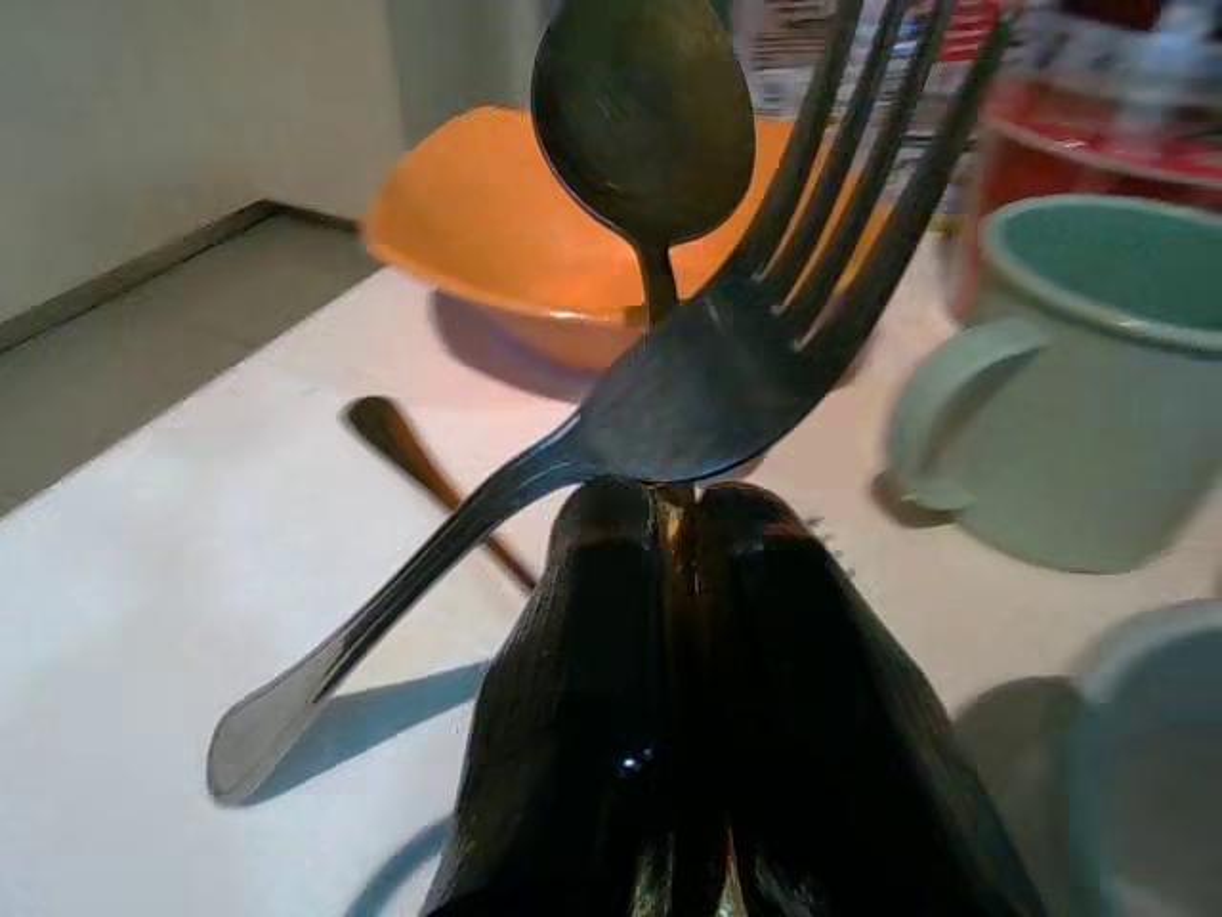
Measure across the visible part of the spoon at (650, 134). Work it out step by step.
True span: about 3.7 cm
Endpoints: (566, 190), (743, 74)
Apparent span = sqrt((743 - 566)^2 + (190 - 74)^2) = 212 px
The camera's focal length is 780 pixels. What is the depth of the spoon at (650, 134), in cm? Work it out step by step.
Depth = focal length * true span / apparent span = 780 * 3.7 / 212 = 13.6 cm
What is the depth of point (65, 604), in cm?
20.1
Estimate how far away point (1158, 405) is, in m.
0.17
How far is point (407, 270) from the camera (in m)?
0.25
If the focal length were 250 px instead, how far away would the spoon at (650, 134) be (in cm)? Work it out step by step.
Depth = focal length * true span / apparent span = 250 * 3.7 / 212 = 4.4 cm
